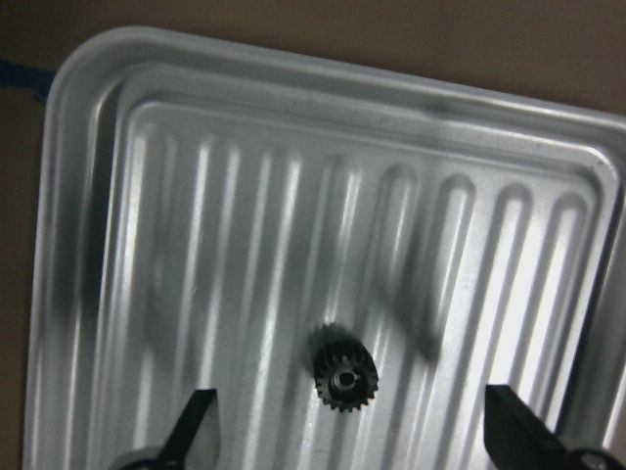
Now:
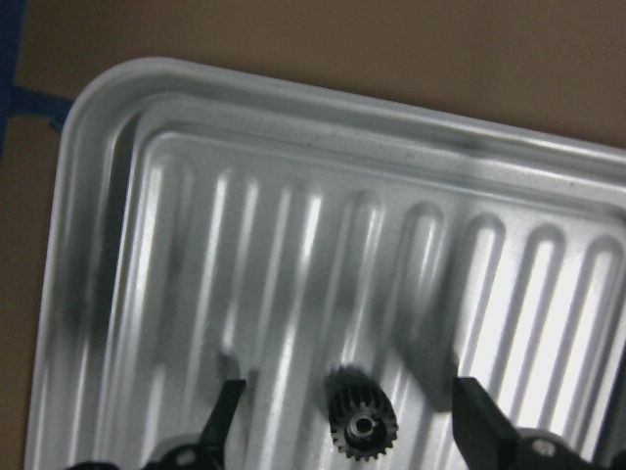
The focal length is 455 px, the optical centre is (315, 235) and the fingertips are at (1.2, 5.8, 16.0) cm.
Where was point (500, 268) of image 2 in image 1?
[472, 227]
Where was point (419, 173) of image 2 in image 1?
[393, 137]
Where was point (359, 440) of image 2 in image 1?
[342, 392]
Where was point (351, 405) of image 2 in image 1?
[334, 360]
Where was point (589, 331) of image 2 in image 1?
[556, 284]
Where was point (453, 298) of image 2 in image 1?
[428, 256]
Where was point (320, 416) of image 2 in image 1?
[305, 373]
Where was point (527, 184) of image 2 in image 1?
[496, 145]
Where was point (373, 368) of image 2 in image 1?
[354, 325]
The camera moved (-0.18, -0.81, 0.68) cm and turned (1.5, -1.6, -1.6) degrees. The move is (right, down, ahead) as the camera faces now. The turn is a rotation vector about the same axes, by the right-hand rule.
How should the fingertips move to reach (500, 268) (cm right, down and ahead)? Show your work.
Match in image 1: (472, 227)
Lens distortion: small
Without the rotation = (472, 227) rotated by (-1.5, 1.6, 1.6) degrees = (486, 244)
Shift in y = 244 - 268 = -24 px
Pixels from centre = 244 - 235 = 9 px
Depth = (focal length * move down - pixels from centre * move ahead) / shift = (455 * (-0.81) - 9 * 0.68) / (-24) = (-368.55 - 6.12) / (-24) = -374.67 / (-24) = 15.6 cm
Right of the camera = (x - centre x) * depth / focal length = (500 - 315) * 15.6 / 455 = 6.3 cm
Down from the camera = (y - centre y) * depth / focal length = (268 - 235) * 15.6 / 455 = 1.1 cm
Offset = (right, down, depth) - fingertips = (6.3, 1.1, 15.6) - (1.2, 5.8, 16.0) = (5.1, -4.7, -0.4) cm
Is that point where the fingertips would close? no
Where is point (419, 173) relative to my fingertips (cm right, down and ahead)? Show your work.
Match in image 1: (393, 137)
Lens distortion: small
Without the rotation = (393, 137) rotated by (-1.5, 1.6, 1.6) degrees = (408, 151)
Shift in y = 151 - 173 = -22 px
Pixels from centre = 151 - 235 = -84 px
Depth = (focal length * move down - pixels from centre * move ahead) / shift = (455 * (-0.81) - (-84) * 0.68) / (-22) = (-368.55 - (-57.12)) / (-22) = -311.43 / (-22) = 14.2 cm
Right of the camera = (x - centre x) * depth / focal length = (419 - 315) * 14.2 / 455 = 3.2 cm
Down from the camera = (y - centre y) * depth / focal length = (173 - 235) * 14.2 / 455 = -1.9 cm
Offset = (right, down, depth) - fingertips = (3.2, -1.9, 14.2) - (1.2, 5.8, 16.0) = (2.0, -7.7, -1.8) cm
Is that point where the fingertips would close? no
